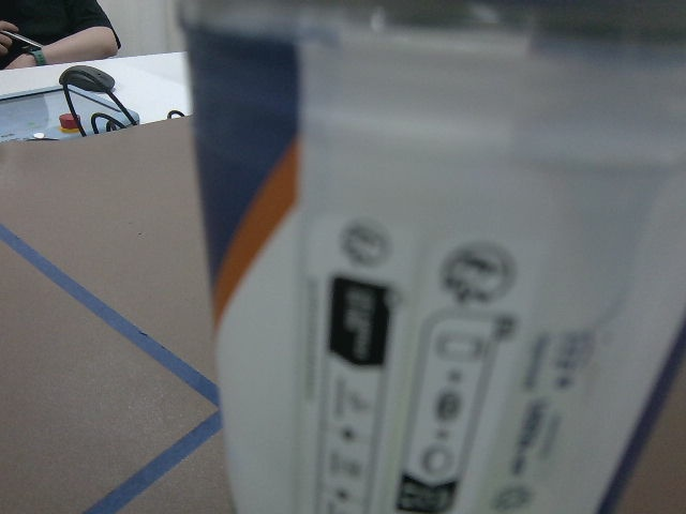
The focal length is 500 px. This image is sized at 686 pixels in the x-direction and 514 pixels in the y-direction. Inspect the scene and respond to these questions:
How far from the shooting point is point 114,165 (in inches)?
19.88

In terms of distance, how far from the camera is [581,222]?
0.096 metres

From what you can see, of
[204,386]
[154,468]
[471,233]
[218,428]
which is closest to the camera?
[471,233]

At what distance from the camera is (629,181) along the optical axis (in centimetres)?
9.8

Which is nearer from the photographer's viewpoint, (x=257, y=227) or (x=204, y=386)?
(x=257, y=227)

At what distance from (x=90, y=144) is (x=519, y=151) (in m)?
0.554

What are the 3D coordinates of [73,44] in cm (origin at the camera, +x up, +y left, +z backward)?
(57.4, 72.1, -132.4)

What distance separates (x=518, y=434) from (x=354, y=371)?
0.126 feet

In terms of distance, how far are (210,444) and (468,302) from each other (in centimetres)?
19.3

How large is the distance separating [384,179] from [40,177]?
1.560 ft

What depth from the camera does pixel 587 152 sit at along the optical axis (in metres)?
0.095

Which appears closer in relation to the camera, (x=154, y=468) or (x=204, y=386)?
(x=154, y=468)

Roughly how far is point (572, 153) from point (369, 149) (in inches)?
1.52

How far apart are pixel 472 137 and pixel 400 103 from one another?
0.015 m

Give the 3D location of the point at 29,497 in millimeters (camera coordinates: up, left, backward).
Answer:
(-105, 138, -218)

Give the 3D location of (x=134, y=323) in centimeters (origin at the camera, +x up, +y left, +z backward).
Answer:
(-4.2, 13.3, -31.8)

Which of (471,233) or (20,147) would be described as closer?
(471,233)

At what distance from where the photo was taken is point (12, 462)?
23.0cm

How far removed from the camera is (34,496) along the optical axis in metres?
0.219

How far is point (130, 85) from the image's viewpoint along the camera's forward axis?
107.9 cm

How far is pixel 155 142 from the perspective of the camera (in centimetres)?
56.6

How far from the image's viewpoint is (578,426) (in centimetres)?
11.6

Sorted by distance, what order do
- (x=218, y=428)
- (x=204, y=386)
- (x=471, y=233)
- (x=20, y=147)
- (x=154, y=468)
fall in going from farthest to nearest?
(x=20, y=147)
(x=204, y=386)
(x=218, y=428)
(x=154, y=468)
(x=471, y=233)
